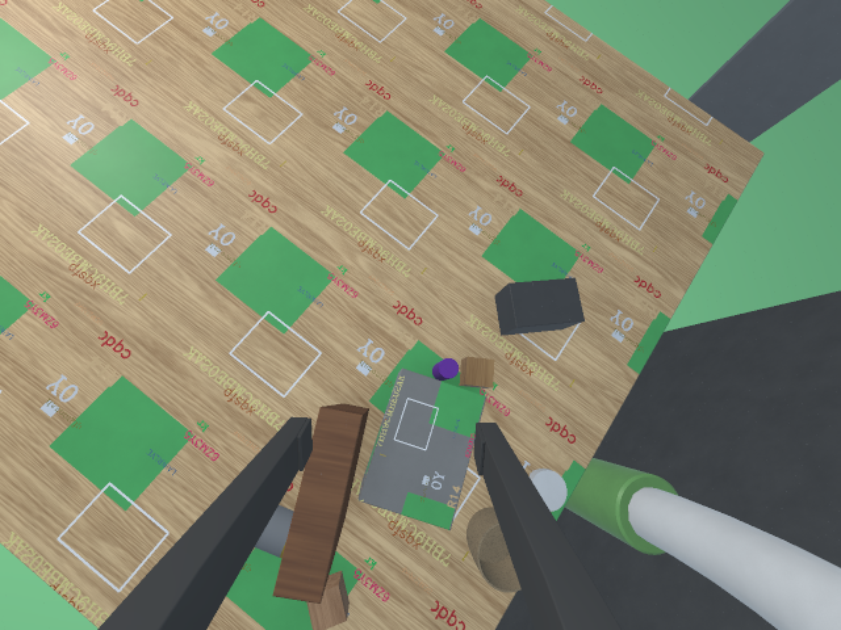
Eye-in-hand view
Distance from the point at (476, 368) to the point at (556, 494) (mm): 180
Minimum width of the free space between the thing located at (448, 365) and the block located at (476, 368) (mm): 13
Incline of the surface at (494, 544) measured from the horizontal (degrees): 0
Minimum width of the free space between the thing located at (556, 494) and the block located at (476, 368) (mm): 117
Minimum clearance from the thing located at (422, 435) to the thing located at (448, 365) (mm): 8
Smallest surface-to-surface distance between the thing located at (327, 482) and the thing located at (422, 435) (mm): 10
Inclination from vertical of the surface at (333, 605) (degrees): 90
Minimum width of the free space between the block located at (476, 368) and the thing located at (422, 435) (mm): 10
